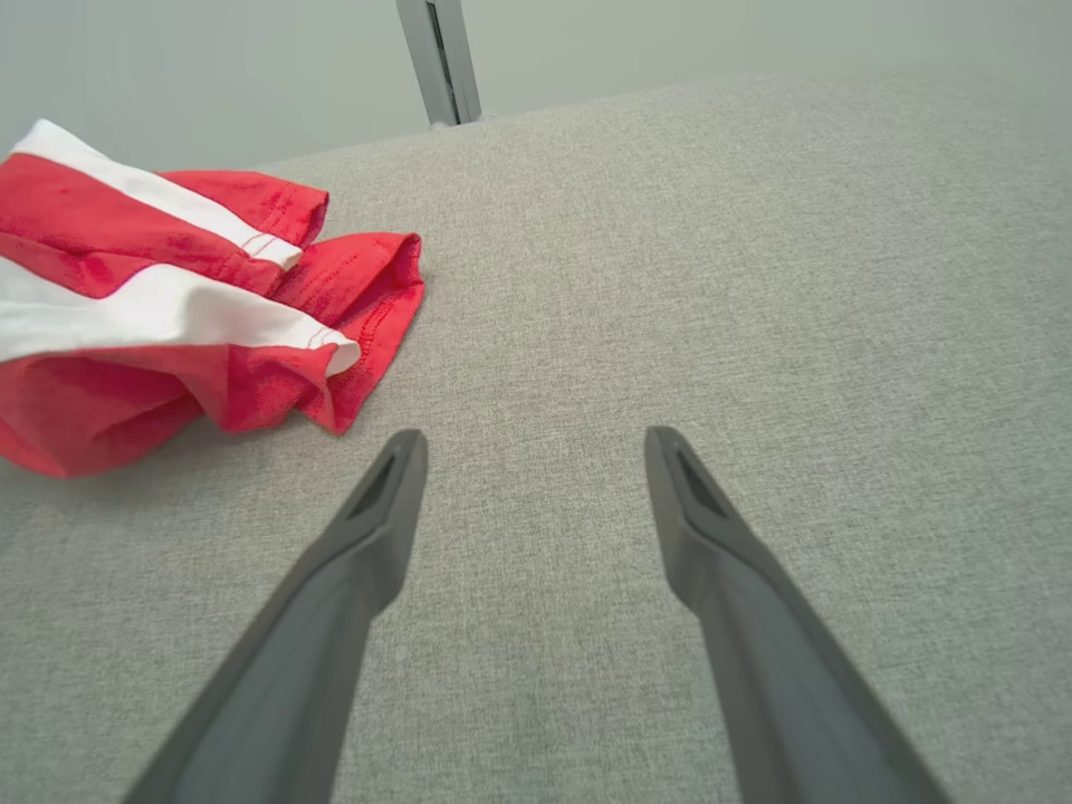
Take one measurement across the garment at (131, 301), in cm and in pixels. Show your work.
True size ≈ 12.2 cm
Endpoints: (89, 473), (163, 175)
Apparent size = sqrt((163 - 89)^2 + (473 - 175)^2) = 307 px
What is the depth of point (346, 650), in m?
0.071
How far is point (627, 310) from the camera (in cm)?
24.0
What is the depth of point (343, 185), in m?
0.363
